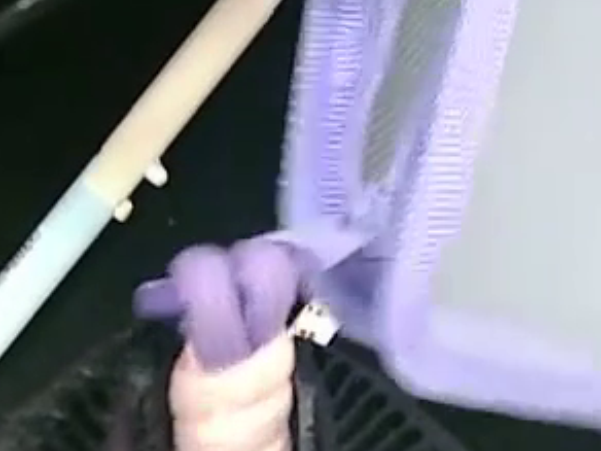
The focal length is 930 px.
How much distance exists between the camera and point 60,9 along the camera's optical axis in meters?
0.229

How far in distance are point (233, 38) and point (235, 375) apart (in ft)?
0.452

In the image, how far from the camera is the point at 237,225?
249 millimetres

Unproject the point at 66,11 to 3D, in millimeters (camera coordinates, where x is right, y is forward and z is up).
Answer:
(-58, 229, 53)

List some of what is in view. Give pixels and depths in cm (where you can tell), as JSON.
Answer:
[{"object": "pink-purple zip cord", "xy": [233, 423]}, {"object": "pastel pen", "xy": [112, 167], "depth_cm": 22.9}]

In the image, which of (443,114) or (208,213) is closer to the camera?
(443,114)

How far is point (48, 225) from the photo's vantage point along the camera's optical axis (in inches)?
8.89

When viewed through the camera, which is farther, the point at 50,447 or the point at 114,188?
the point at 114,188

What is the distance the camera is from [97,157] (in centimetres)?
23.0

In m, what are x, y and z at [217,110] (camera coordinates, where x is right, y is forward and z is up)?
(-0.022, 0.245, 0.030)

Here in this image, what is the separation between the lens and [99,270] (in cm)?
23.7

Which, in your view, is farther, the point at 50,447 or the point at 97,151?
the point at 97,151

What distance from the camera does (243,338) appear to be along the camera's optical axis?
120 mm

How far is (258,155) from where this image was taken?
0.250m

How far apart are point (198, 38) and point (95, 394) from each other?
0.458 ft

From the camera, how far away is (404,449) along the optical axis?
0.346ft

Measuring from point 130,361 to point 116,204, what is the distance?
0.115 meters

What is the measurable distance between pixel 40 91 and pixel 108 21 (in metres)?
0.024
